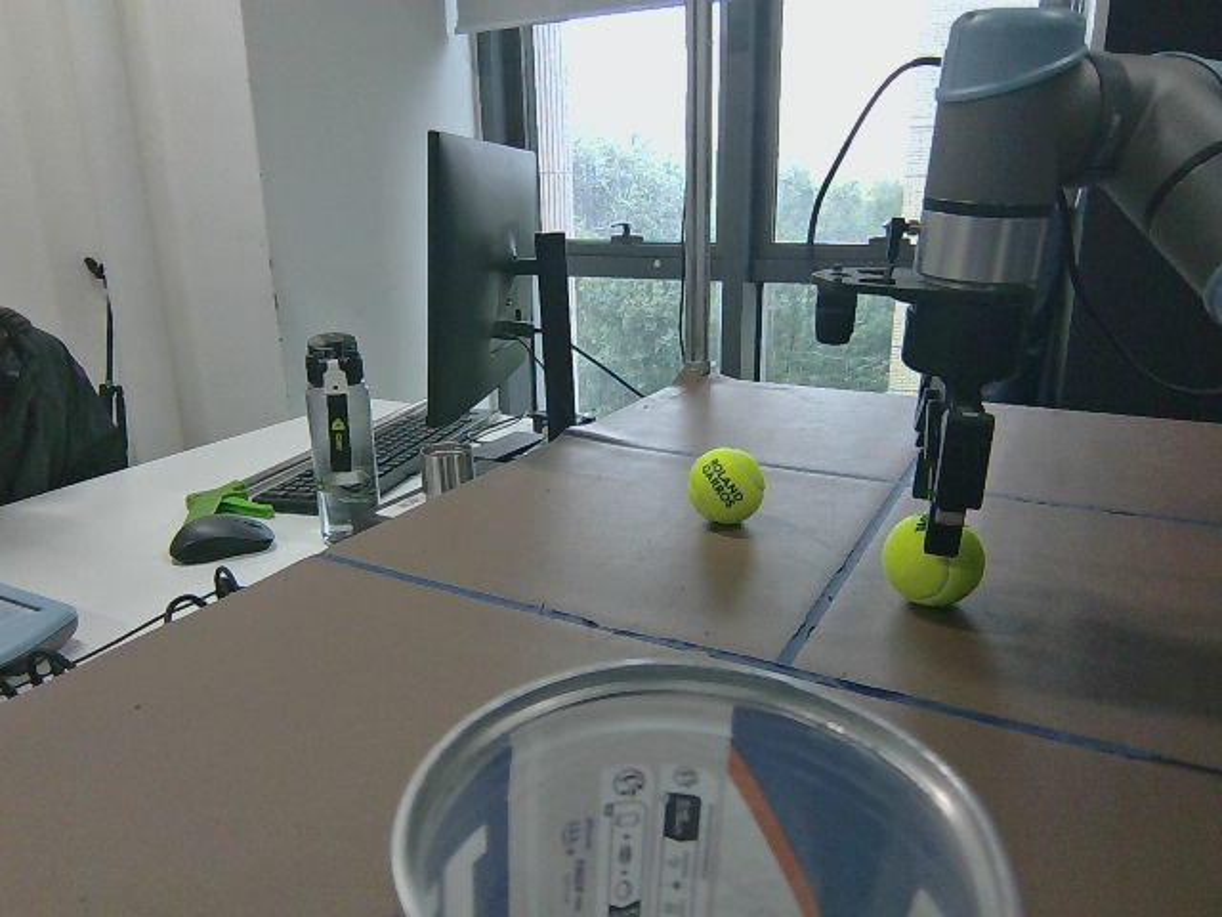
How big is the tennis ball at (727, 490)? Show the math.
Actual size: about 6.7 cm
Endpoints: (727, 447), (727, 524)
Size in the image = 524 - 447 = 77 px
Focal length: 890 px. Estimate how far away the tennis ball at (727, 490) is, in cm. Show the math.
Depth = focal length * actual size / size in the image = 890 * 6.7 / 77 = 77.4 cm
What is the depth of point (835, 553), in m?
0.727
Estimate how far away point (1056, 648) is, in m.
0.570
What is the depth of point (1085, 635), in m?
0.586
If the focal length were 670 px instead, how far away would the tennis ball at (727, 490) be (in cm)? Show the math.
Depth = focal length * actual size / size in the image = 670 * 6.7 / 77 = 58.3 cm
